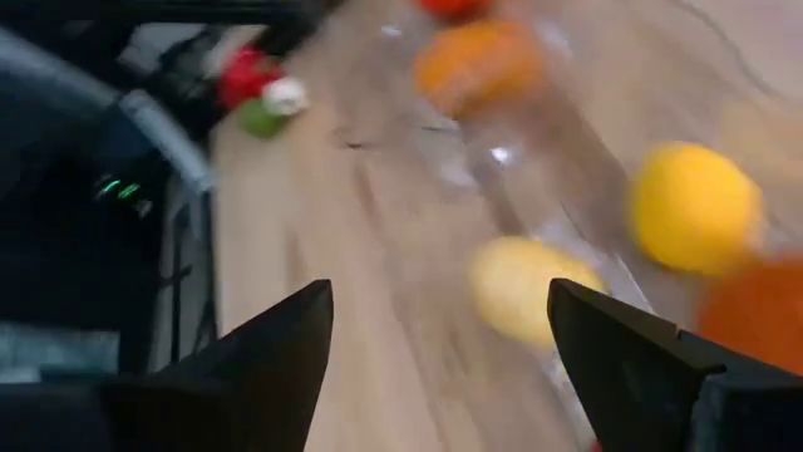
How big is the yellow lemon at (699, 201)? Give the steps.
Real span ≈ 5.7 cm
Opposite edges: (670, 267), (720, 156)
Span in the image = √((720 − 670)² + (267 − 156)²) = 122 px
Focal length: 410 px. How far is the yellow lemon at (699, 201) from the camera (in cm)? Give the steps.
Distance = focal length × real span ÷ span in the image = 410 × 5.7 ÷ 122 = 19.2 cm
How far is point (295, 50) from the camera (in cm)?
54.0
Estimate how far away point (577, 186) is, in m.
0.269
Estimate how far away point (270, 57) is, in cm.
54.2
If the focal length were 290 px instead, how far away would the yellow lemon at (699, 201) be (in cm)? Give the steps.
Distance = focal length × real span ÷ span in the image = 290 × 5.7 ÷ 122 = 13.5 cm
